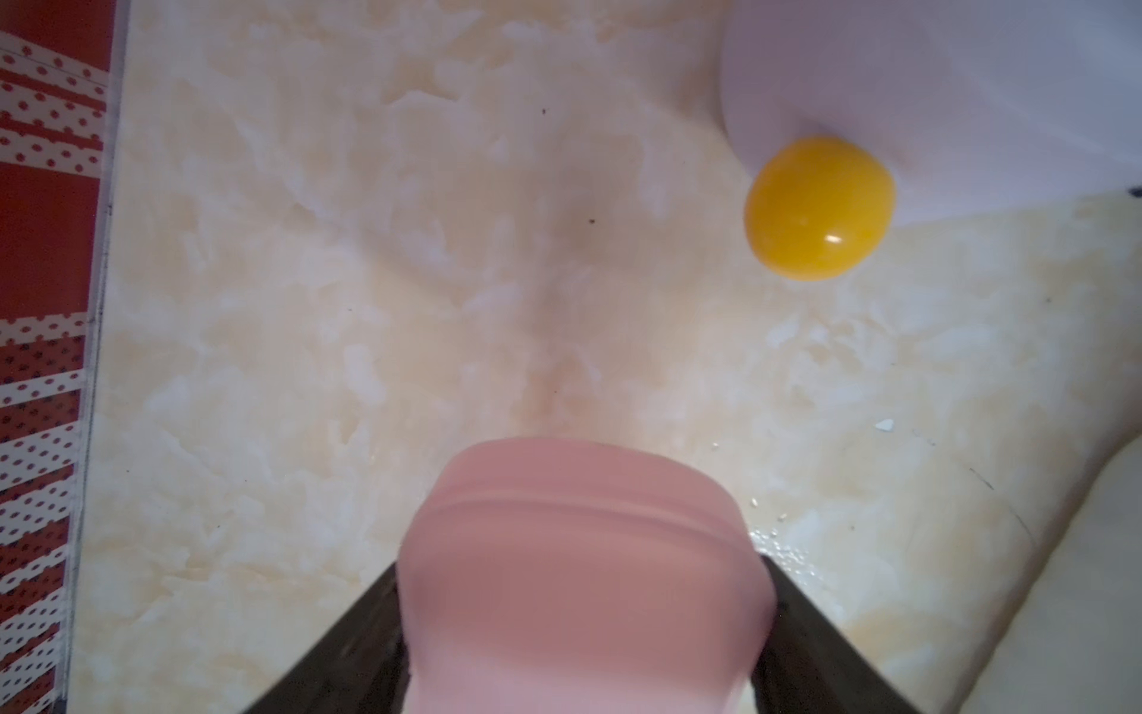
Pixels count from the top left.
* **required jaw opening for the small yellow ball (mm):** 30
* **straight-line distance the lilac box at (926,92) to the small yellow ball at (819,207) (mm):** 25
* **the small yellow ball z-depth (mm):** 87
